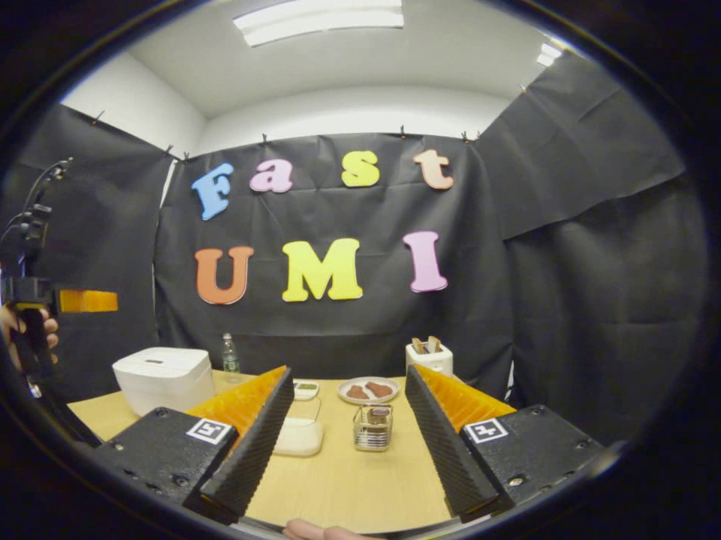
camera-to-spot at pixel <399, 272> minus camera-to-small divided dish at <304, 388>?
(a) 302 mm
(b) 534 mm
a
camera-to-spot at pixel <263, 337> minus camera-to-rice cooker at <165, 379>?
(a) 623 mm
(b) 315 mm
a
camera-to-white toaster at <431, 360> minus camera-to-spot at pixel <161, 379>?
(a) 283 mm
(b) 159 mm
a
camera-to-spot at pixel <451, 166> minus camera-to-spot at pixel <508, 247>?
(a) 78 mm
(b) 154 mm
b
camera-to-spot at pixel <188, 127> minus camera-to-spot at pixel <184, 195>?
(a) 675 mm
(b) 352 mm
b
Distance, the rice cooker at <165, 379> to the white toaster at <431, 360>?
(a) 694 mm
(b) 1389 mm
a
